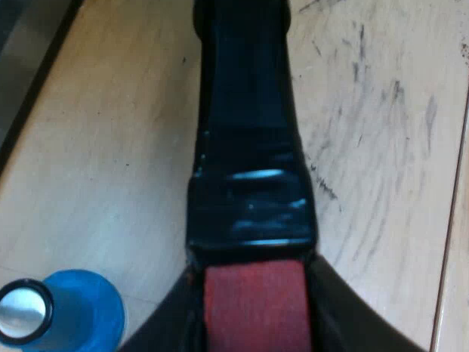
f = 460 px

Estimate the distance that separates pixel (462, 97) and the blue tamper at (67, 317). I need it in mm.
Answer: Approximately 252 millimeters.
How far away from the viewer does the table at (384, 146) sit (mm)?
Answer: Approximately 270 millimeters.
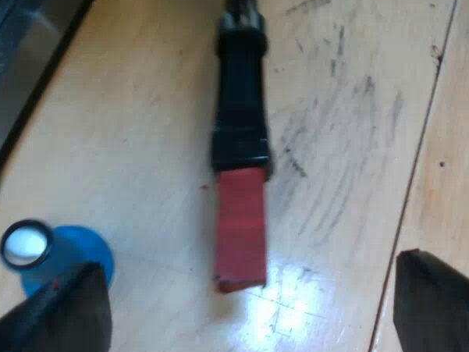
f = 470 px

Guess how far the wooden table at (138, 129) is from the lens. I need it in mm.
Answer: Approximately 314 millimeters.
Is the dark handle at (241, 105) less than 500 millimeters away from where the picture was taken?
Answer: Yes.
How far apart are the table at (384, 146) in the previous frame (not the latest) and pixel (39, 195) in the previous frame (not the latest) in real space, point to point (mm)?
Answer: Approximately 198 millimeters.
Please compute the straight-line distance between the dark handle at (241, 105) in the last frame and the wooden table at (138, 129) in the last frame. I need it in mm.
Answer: Approximately 115 millimeters.
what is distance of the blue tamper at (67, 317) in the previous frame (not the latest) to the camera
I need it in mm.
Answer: Approximately 182 millimeters.
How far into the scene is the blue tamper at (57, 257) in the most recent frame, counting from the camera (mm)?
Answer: Approximately 223 millimeters.
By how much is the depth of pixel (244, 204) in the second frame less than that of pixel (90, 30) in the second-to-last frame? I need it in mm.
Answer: 95 millimeters.
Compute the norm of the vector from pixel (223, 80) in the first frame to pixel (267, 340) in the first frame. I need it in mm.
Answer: Approximately 58 millimeters.
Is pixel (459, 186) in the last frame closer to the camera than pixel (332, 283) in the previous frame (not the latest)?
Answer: No.
